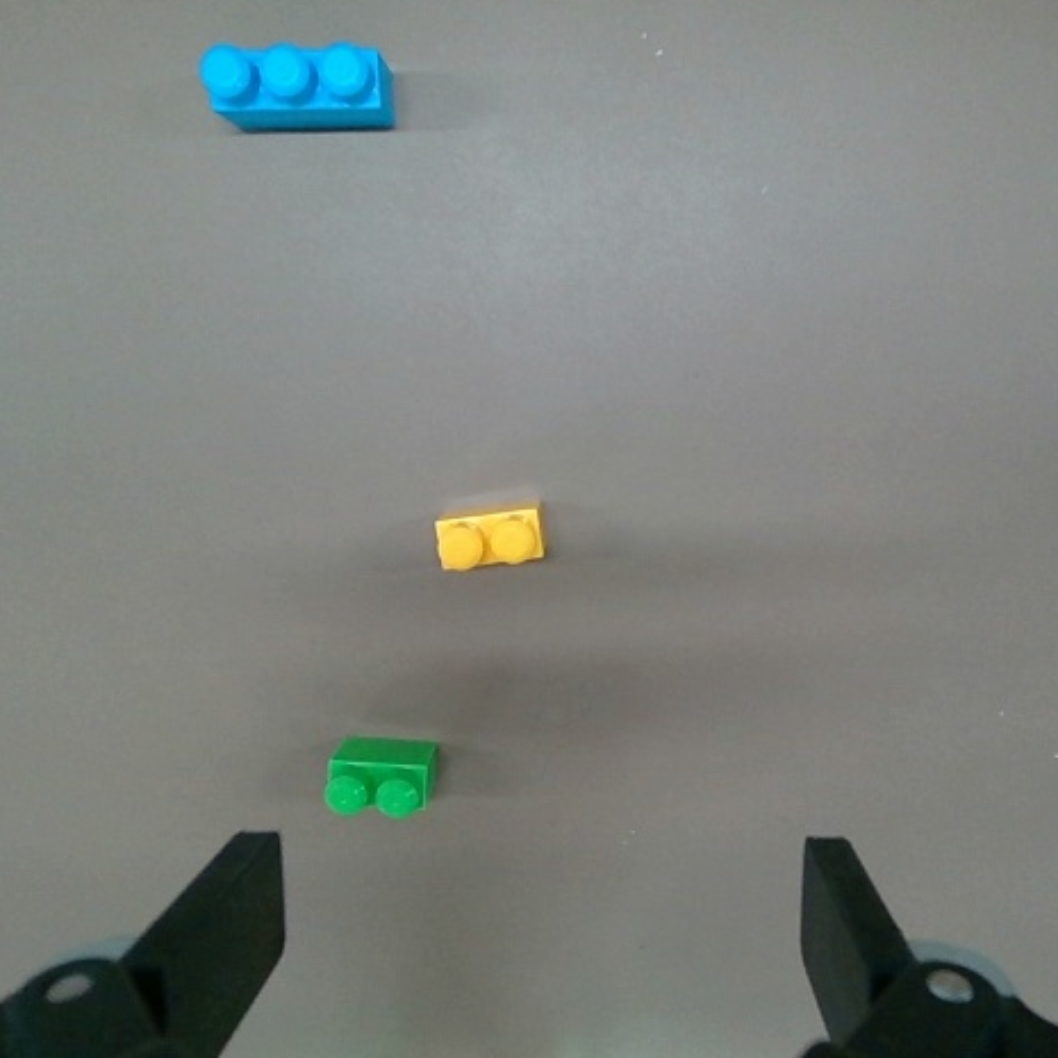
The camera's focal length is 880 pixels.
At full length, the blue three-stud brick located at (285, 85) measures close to 9.9 centimetres.
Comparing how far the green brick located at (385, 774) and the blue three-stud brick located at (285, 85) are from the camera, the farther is the green brick.
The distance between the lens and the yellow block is 52.9 centimetres.
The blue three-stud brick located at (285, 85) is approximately 4.5 centimetres in width.
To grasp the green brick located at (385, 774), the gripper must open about 6.5 centimetres.
